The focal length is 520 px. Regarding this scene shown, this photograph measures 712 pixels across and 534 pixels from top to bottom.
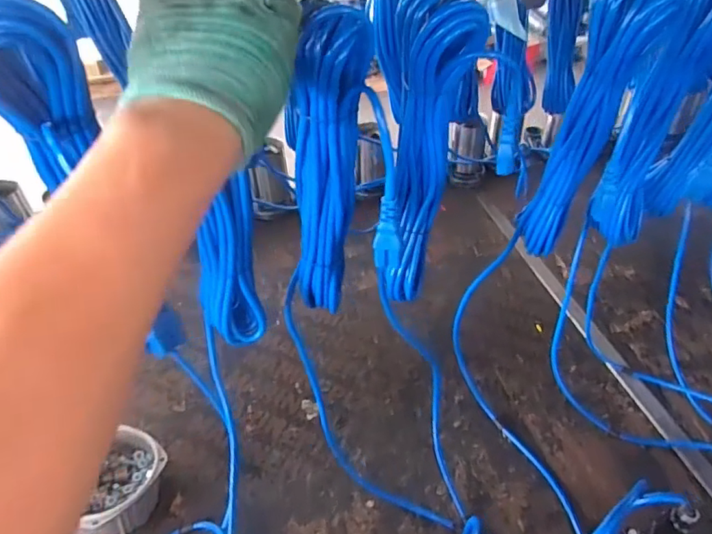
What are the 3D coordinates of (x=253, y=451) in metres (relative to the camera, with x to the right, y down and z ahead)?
(-0.155, 0.283, 0.852)

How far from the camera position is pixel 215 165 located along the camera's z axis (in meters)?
0.28

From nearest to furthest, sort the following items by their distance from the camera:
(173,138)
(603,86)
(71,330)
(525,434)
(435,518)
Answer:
(71,330), (173,138), (603,86), (435,518), (525,434)

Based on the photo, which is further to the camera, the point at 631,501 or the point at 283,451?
the point at 283,451

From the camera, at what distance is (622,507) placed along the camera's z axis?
50.2 centimetres

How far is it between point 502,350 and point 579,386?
0.15 meters

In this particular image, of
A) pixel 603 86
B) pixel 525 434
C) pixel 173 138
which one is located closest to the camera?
pixel 173 138

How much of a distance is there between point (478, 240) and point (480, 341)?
285 mm

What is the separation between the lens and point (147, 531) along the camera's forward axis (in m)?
0.80

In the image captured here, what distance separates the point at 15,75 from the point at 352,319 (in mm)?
778

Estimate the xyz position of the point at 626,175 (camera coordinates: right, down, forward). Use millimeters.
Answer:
(343, -115, 618)

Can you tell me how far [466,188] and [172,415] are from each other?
879 mm

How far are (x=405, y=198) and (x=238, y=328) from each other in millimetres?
224

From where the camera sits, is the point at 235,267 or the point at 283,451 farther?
the point at 283,451

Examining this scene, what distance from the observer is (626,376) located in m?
0.90

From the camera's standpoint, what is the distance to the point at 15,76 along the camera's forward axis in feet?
1.13

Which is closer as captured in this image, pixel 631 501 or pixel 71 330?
pixel 71 330

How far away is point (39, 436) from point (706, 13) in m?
0.61

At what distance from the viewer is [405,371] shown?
0.96 metres

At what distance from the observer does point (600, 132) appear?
0.54 meters

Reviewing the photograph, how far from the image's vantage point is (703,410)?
83.1 cm

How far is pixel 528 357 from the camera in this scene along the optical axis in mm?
941

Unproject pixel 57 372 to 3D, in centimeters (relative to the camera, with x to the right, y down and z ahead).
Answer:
(-11.2, 3.9, 21.3)
